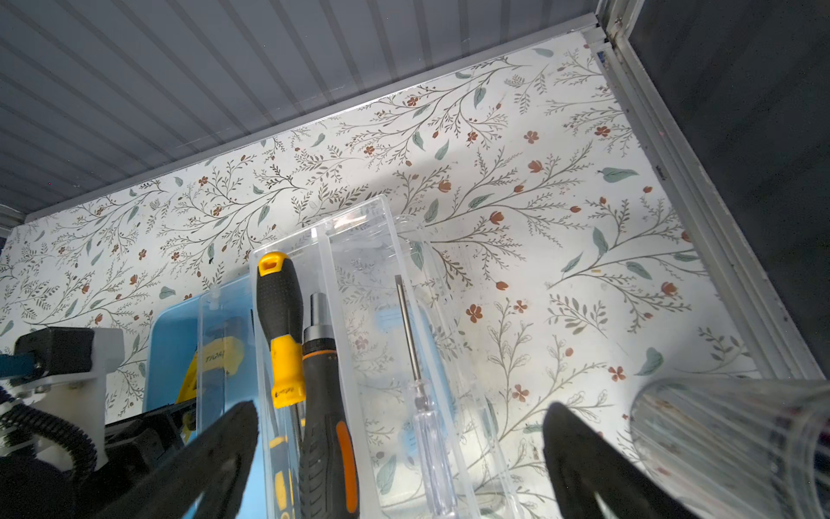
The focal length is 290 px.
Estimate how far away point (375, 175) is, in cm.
39.9
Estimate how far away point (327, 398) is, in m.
0.187
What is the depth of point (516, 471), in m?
0.252
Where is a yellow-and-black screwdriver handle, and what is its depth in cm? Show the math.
Location: (278, 285)
Endpoints: (264, 331), (302, 326)
Size in the image = sqrt((302 - 264)^2 + (331 - 326)^2) = 38 px
Actual size ≈ 2.7 cm
Depth = focal length * actual size / size in the image = 290 * 2.7 / 38 = 20.6 cm
